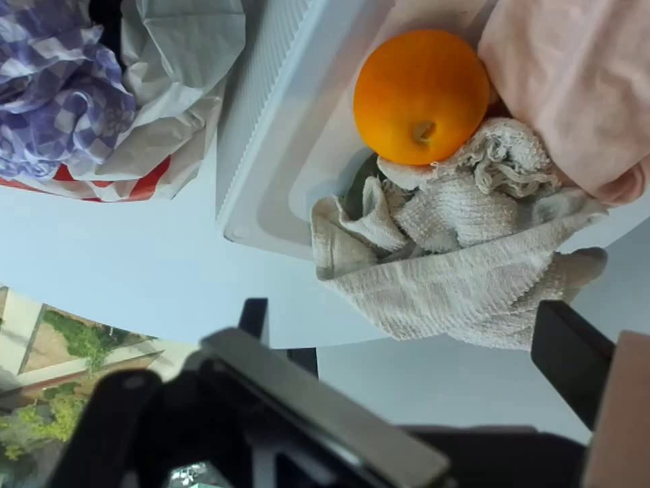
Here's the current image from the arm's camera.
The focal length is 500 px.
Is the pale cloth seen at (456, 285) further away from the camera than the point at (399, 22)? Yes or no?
Yes.
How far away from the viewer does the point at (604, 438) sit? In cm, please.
8.3 cm.
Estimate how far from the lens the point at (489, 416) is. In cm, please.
107.0 cm.
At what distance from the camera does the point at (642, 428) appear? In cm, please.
8.9 cm.
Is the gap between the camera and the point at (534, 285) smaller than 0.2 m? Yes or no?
No.
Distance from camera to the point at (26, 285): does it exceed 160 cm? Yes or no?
No.
